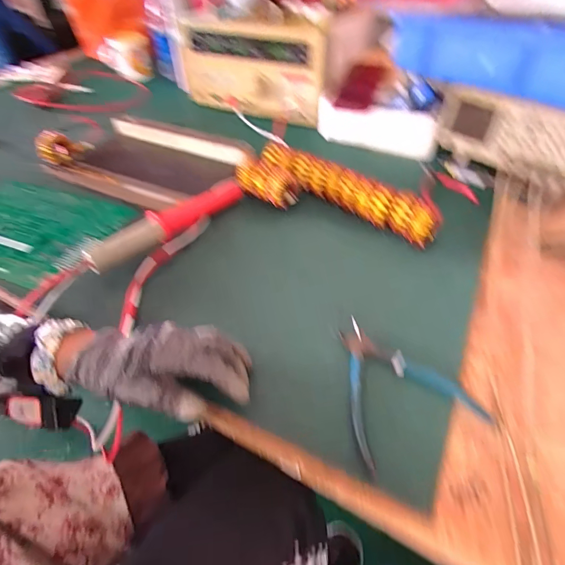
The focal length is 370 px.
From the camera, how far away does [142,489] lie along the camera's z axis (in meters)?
0.396

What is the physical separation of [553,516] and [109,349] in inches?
14.62

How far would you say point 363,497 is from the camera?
0.305 metres

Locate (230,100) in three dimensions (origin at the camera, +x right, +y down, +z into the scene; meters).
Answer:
(-0.109, -0.378, 0.778)

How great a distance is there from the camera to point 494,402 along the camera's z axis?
35.0 centimetres

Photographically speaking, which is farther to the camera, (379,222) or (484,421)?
(379,222)

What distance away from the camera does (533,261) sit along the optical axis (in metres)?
0.459

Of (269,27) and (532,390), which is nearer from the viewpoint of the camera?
(532,390)

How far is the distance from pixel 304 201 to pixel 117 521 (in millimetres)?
459

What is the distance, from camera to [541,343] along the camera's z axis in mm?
384

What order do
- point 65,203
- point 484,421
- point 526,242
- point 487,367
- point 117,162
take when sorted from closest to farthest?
point 484,421 < point 487,367 < point 526,242 < point 65,203 < point 117,162

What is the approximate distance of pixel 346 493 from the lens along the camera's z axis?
0.310 m

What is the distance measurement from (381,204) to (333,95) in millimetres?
338

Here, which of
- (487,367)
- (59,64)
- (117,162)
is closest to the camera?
(487,367)

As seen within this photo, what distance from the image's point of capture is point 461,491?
11.79 inches

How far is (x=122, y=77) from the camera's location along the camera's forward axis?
913mm

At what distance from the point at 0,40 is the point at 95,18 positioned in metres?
0.305

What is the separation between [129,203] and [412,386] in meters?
0.479

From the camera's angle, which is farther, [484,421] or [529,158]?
[529,158]

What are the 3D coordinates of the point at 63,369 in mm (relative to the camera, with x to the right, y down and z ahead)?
(-179, 71, 305)

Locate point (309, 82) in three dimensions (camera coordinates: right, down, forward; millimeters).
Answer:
(50, -369, 689)

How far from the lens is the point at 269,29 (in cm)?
66.6

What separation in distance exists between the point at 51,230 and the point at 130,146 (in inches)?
10.16
